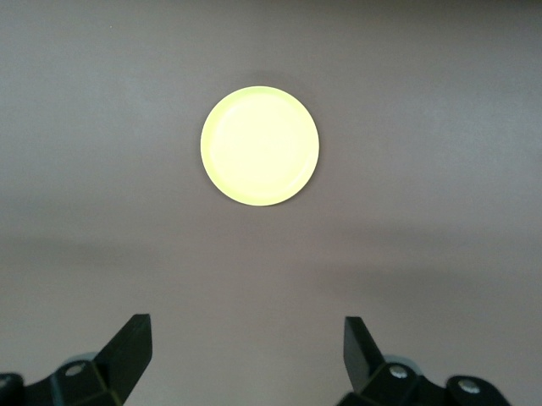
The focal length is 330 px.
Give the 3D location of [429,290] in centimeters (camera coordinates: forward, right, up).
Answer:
(56.0, 26.9, -14.8)

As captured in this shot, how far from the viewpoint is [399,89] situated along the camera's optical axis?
1.694ft

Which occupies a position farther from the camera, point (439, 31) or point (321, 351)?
point (321, 351)

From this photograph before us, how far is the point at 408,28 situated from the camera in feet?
1.650

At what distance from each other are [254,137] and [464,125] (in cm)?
33.8

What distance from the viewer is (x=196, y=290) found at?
0.570 meters

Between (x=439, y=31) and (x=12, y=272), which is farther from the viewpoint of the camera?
(x=12, y=272)

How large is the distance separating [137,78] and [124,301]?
38.1 centimetres

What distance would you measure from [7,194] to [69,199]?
106 millimetres

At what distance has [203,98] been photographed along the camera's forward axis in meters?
0.524

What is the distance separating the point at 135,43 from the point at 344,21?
0.328 m

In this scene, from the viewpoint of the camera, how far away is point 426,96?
20.35 inches

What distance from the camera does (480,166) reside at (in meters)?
0.530

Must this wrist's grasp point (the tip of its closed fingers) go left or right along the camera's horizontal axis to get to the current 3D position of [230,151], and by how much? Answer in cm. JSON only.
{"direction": "left", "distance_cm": 5.8}

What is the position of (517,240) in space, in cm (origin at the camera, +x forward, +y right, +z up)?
(54.6, 41.1, -6.1)

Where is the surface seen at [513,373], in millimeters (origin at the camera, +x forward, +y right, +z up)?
(576, 426, -300)

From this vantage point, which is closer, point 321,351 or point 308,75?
point 308,75

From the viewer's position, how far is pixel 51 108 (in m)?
0.530

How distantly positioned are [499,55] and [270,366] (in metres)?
0.640

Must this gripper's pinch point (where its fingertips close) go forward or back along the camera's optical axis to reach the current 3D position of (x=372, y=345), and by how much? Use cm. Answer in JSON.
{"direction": "back", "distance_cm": 4.1}

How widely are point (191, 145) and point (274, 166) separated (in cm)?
14.0

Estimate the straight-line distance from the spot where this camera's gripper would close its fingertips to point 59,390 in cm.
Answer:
8.6

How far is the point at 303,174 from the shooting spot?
53.0 centimetres

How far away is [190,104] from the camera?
1.725 ft

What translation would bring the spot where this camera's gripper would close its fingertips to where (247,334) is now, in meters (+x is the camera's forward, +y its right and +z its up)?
(0.415, -0.034, -0.171)
